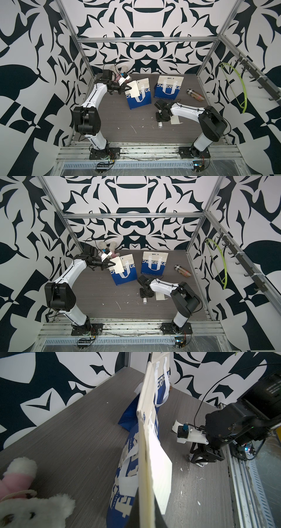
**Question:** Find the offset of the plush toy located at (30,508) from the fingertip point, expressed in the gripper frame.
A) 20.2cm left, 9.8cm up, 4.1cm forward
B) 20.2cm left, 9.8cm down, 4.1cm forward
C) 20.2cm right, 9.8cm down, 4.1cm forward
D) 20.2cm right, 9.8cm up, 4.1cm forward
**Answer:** B)

